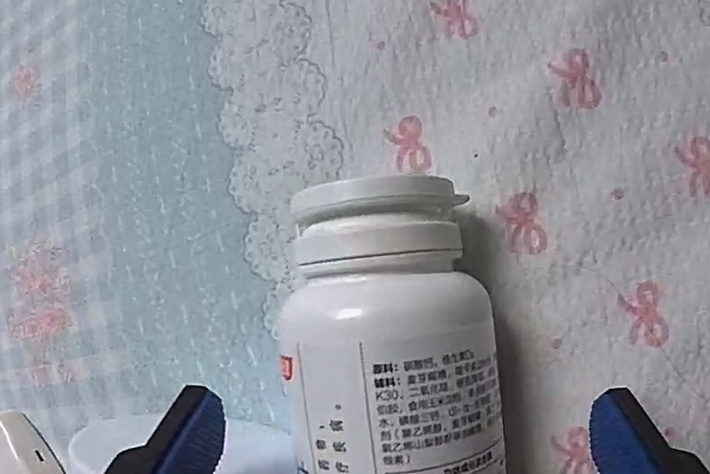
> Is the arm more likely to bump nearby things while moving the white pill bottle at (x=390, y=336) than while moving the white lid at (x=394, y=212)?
yes
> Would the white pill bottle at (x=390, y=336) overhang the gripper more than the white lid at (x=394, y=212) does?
yes
